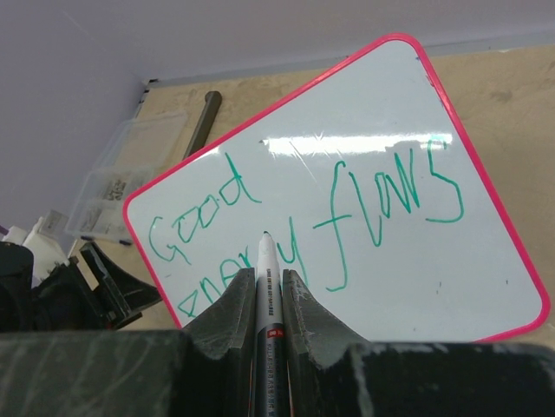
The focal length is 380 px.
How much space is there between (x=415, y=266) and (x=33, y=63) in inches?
30.34

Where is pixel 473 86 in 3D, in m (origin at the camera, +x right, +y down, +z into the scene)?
(0.241, -0.150, 0.465)

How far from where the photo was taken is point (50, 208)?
0.767 m

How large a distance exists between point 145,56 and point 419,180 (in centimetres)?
69.8

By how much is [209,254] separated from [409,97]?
0.247 m

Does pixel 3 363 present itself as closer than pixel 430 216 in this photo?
Yes

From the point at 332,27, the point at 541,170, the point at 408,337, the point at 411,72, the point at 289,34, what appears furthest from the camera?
the point at 289,34

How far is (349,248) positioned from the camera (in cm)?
35.4

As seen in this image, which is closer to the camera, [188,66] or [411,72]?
[411,72]

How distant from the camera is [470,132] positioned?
44.2cm

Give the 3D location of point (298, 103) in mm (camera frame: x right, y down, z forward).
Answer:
(20, -97, 350)

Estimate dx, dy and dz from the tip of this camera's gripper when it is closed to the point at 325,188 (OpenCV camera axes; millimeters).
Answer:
(47, -47, 205)

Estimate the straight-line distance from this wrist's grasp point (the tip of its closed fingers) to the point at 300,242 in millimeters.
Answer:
221

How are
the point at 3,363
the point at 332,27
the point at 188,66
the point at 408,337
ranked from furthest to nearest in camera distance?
the point at 188,66 → the point at 332,27 → the point at 408,337 → the point at 3,363

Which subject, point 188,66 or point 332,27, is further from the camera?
point 188,66

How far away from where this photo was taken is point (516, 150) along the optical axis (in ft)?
1.339

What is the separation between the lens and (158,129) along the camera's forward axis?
76.8cm

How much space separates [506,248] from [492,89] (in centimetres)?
23.3

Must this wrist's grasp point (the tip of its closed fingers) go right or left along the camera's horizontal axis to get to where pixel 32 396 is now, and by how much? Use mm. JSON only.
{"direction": "left", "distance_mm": 18}

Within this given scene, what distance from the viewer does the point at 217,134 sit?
671 mm

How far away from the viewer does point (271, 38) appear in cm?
62.7

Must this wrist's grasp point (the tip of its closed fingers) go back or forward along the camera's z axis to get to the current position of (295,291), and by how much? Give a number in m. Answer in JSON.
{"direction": "back", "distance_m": 0.035}

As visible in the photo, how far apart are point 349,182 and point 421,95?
0.094 metres

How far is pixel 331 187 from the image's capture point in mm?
351

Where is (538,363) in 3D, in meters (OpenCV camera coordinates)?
(0.024, 0.014, 0.034)

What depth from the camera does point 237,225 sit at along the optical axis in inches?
15.17

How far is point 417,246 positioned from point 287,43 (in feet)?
1.428
